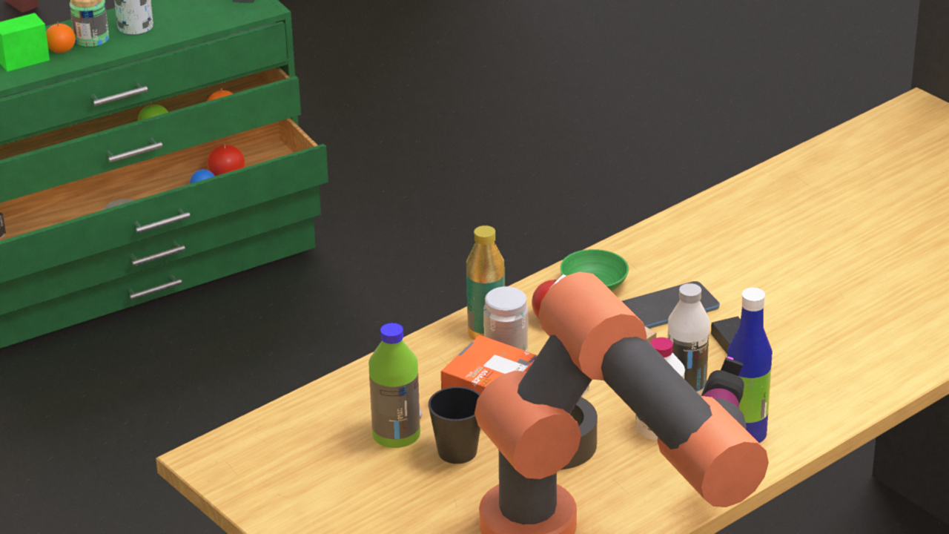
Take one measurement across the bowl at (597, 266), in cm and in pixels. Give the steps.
Actual size ~ 9.5 cm
Endpoints: (567, 256), (626, 276)
Apparent size = sqrt((626 - 567)**2 + (276 - 256)**2) = 62 px
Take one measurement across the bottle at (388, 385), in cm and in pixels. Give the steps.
Actual size ~ 6.5 cm
Endpoints: (370, 386), (418, 384)
Apparent size = sqrt((418 - 370)**2 + (386 - 384)**2) = 48 px
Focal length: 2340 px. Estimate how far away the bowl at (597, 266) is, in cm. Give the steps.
Distance = focal length * actual size / apparent size = 2340 * 9.5 / 62 = 358.5 cm
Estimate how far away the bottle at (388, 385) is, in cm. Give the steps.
Distance = focal length * actual size / apparent size = 2340 * 6.5 / 48 = 316.9 cm
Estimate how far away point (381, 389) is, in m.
3.160
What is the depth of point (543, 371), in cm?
292.8
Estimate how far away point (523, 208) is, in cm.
532.0
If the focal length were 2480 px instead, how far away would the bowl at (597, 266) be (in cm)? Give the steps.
Distance = focal length * actual size / apparent size = 2480 * 9.5 / 62 = 380.0 cm
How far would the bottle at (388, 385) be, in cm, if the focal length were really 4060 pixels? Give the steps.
Distance = focal length * actual size / apparent size = 4060 * 6.5 / 48 = 549.8 cm
